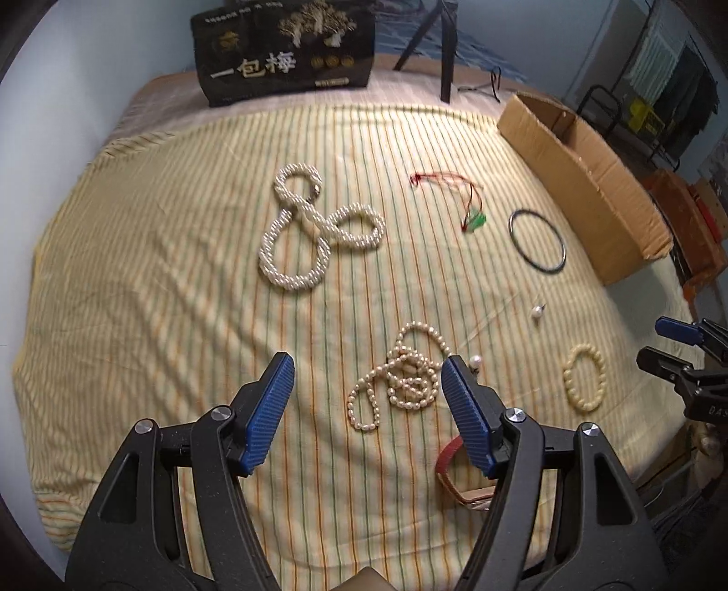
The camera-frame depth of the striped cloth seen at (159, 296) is 165 millimetres.
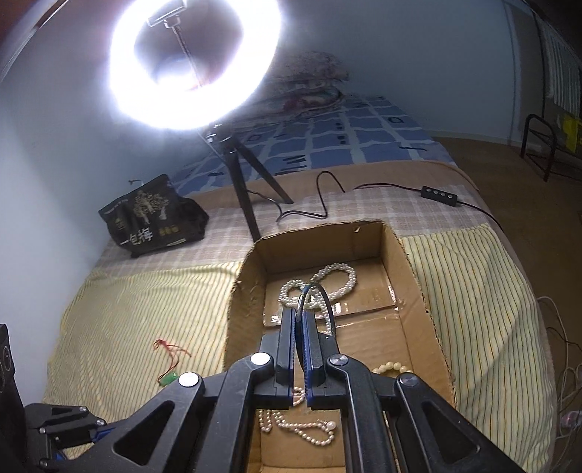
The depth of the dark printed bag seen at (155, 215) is 397 millimetres.
